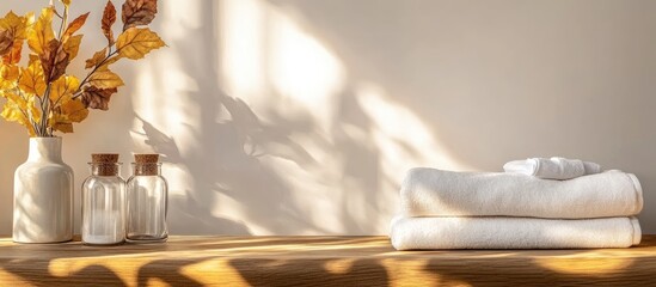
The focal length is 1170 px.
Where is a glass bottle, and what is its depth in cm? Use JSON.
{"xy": [104, 202], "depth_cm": 175.2}
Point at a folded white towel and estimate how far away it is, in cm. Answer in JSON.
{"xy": [514, 232], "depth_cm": 164.3}
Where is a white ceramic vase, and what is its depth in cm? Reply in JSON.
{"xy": [43, 195], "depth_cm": 178.0}
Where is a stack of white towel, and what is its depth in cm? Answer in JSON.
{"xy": [519, 208], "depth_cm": 165.1}
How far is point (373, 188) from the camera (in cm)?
188.3
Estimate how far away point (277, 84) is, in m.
1.896
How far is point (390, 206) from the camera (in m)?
1.879
